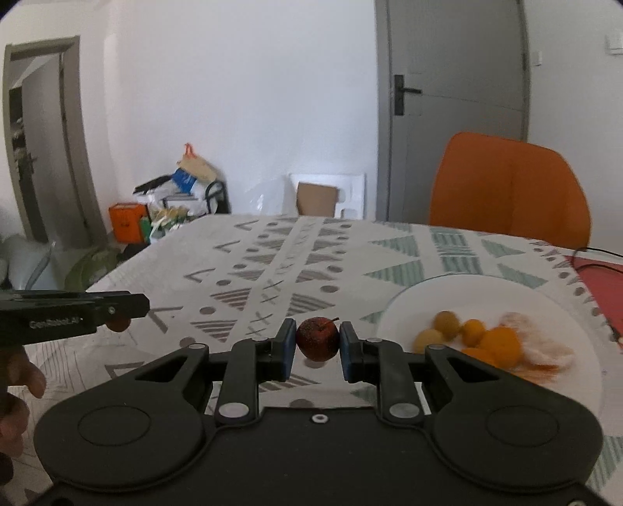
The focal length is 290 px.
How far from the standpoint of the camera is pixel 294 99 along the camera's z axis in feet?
5.015

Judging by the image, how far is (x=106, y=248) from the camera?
6.996 feet

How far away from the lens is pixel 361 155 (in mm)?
1597

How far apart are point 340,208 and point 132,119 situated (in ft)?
6.033

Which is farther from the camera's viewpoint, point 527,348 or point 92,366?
point 92,366

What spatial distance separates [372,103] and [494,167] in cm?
103.8

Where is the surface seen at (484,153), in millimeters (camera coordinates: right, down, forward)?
(415, -265, 619)

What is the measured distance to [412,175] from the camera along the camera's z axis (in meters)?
1.560

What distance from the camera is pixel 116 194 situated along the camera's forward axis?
7.178ft

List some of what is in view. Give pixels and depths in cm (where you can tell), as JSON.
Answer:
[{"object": "stem", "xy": [334, 319]}, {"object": "white plate", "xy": [405, 311], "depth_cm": 24.3}, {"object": "orange chair", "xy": [506, 187], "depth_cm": 62.8}]

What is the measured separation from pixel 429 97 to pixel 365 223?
50.26 inches

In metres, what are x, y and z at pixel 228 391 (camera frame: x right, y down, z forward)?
(-0.022, 0.033, 0.063)

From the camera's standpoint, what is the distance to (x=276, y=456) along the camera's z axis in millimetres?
44

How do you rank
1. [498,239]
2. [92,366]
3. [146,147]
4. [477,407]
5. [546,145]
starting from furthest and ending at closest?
[146,147]
[546,145]
[498,239]
[92,366]
[477,407]

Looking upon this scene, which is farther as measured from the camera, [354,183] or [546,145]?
[354,183]

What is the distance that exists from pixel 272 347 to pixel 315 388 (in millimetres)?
135

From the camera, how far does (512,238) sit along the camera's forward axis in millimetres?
427

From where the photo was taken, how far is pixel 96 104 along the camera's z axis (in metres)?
1.695
